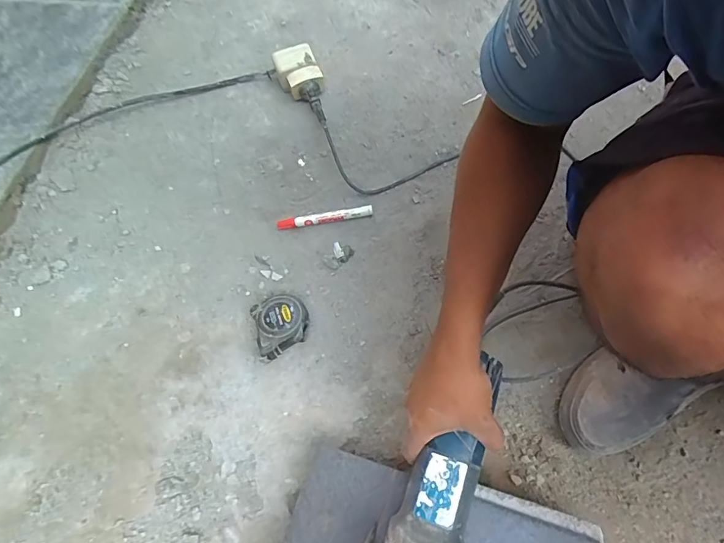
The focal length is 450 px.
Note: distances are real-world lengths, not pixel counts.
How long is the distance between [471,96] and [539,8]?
538 millimetres

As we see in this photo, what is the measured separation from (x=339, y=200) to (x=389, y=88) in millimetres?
236

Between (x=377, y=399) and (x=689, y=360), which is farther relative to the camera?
(x=377, y=399)

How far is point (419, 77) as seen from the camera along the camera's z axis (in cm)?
80.1

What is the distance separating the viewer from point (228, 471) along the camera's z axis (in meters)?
0.571

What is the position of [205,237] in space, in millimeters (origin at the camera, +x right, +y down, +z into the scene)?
(-241, -53, 731)

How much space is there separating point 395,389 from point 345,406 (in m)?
0.070

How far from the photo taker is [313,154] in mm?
770

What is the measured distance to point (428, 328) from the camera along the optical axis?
2.070 ft

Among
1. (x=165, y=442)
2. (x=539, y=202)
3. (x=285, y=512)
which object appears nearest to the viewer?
(x=539, y=202)

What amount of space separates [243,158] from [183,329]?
0.966ft

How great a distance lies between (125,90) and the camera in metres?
0.842

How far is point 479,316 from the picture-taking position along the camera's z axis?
400 millimetres

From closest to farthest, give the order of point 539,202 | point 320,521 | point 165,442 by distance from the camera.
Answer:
1. point 539,202
2. point 320,521
3. point 165,442

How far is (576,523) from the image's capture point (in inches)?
17.60

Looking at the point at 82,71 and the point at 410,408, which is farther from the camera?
the point at 82,71

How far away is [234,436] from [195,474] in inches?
2.42

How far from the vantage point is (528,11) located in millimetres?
282

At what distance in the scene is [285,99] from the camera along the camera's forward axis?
822 millimetres

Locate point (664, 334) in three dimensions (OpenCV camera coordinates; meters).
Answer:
(0.152, 0.032, 0.212)

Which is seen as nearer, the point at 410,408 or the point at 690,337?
the point at 690,337

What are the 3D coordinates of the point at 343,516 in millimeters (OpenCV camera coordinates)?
(-18, 261, 484)

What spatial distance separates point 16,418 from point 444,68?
0.836m
